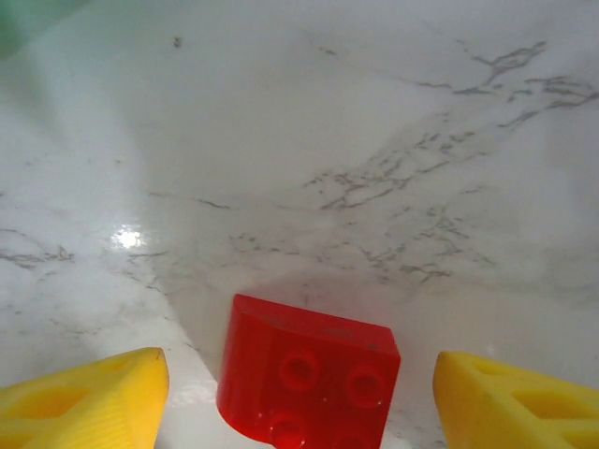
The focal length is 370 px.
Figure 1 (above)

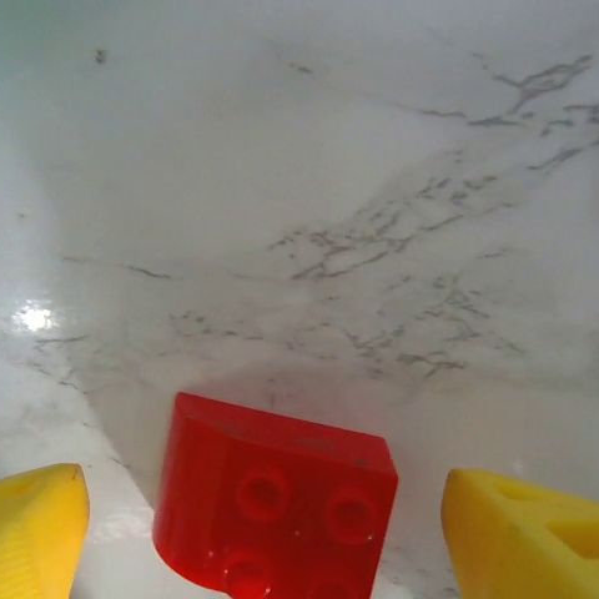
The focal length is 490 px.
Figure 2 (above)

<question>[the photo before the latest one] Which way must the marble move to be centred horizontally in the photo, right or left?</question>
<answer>right</answer>
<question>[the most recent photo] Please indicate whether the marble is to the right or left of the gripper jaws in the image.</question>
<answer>left</answer>
